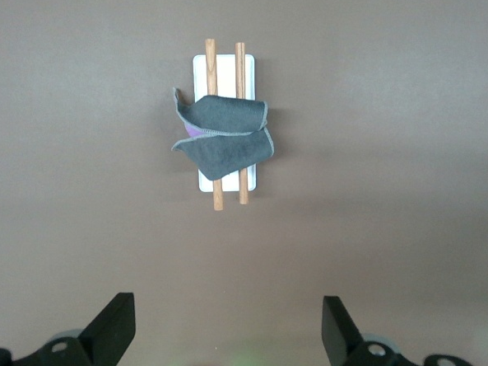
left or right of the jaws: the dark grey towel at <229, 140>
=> Left.
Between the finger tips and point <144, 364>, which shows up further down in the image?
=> Point <144, 364>.
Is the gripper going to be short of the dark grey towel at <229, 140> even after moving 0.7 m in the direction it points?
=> Nope.
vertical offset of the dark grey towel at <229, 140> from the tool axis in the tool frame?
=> Up: 0.109 m.
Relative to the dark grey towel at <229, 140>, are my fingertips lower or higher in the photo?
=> Lower.
